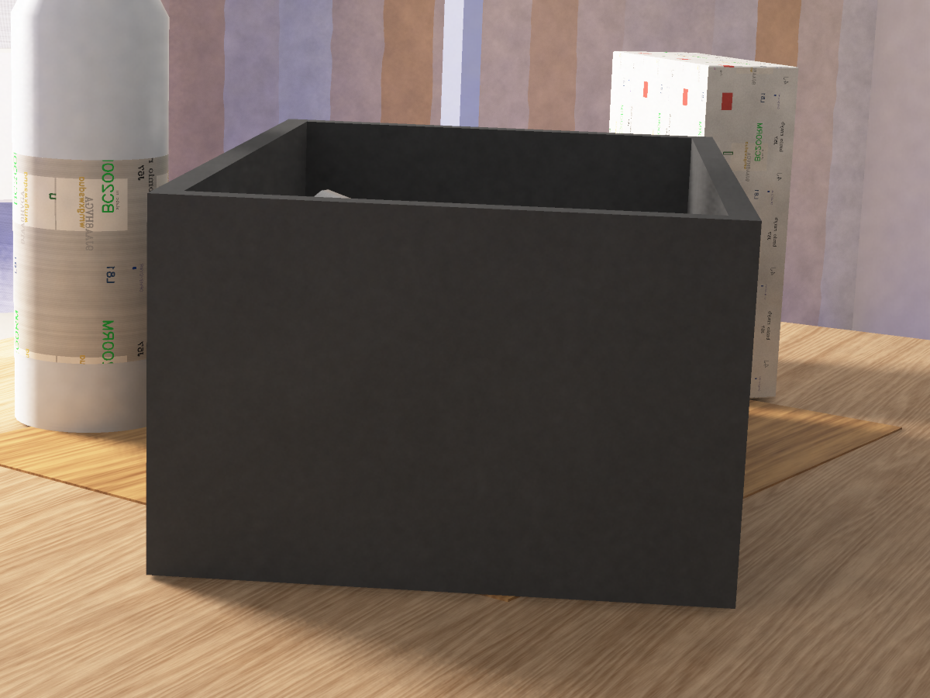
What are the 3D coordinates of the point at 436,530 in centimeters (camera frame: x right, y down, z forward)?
(-1.2, 7.9, 84.7)

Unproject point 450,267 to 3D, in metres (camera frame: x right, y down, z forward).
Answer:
(-0.006, -0.034, 0.823)

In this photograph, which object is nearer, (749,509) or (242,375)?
(242,375)

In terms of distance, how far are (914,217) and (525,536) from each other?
450.3 centimetres

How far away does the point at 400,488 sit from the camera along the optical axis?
84.4 cm

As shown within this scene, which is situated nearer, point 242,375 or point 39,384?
point 242,375

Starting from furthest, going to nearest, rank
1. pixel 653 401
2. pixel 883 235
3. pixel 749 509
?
pixel 883 235 → pixel 749 509 → pixel 653 401

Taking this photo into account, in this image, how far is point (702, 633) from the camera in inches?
32.13

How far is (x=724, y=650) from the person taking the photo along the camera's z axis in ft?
2.614

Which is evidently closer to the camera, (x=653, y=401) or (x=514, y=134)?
(x=653, y=401)

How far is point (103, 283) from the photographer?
3.564 feet

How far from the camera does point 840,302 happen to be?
5415mm

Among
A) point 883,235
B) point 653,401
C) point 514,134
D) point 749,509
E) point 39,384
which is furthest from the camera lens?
point 883,235

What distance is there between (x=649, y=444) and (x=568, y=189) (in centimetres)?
37.5

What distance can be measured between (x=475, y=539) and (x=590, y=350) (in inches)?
3.85

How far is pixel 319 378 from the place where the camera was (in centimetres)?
83.7

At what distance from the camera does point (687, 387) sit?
0.826 m

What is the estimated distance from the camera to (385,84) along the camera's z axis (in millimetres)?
4728

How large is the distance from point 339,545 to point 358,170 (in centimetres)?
38.9

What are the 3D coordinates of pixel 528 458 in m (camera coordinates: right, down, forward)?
(0.027, 0.047, 0.837)

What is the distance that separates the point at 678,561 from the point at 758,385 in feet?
1.388

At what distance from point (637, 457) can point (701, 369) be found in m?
0.047

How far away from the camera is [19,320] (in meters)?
1.107
